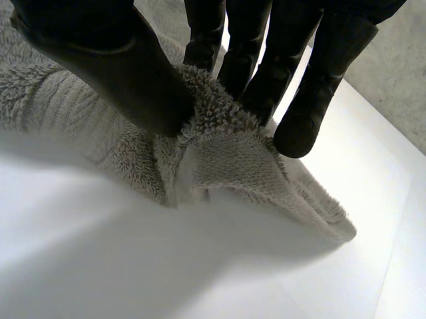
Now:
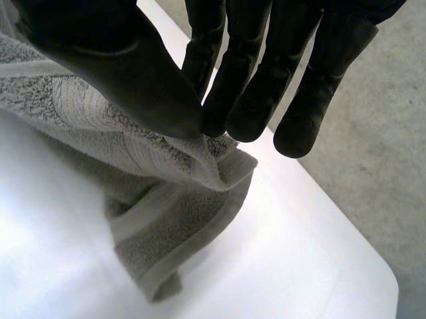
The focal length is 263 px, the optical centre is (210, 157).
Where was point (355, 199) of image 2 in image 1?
[415, 112]
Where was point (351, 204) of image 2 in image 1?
[410, 118]
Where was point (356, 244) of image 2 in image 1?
[420, 159]
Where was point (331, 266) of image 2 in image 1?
[401, 171]
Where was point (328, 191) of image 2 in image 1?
[380, 107]
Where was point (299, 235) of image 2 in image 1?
[360, 136]
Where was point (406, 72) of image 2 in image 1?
out of view
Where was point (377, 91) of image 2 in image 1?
out of view
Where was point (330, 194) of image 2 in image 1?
[382, 111]
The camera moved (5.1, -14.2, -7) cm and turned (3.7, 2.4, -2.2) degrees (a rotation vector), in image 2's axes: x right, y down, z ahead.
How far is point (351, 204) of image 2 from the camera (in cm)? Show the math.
In image 1: (410, 118)
Lens distortion: small
Without the rotation = (410, 118) rotated by (-3.7, -2.4, 2.2) degrees = (393, 143)
Disparity in y = 143 - 204 = -61 px
Pixels from centre = 143 - 157 = -14 px
Depth = (focal length * move down - pixels from centre * move ahead) / disparity = (263 * (-14.2) - (-14) * (-7)) / (-61) = (-3734.6 - 98) / (-61) = -3832.6 / (-61) = 62.8 cm
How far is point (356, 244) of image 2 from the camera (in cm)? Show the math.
In image 1: (420, 159)
Lens distortion: small
Without the rotation = (420, 159) rotated by (-3.7, -2.4, 2.2) degrees = (403, 183)
Disparity in y = 183 - 244 = -61 px
Pixels from centre = 183 - 157 = 26 px
Depth = (focal length * move down - pixels from centre * move ahead) / disparity = (263 * (-14.2) - 26 * (-7)) / (-61) = (-3734.6 - (-182)) / (-61) = -3552.6 / (-61) = 58.2 cm
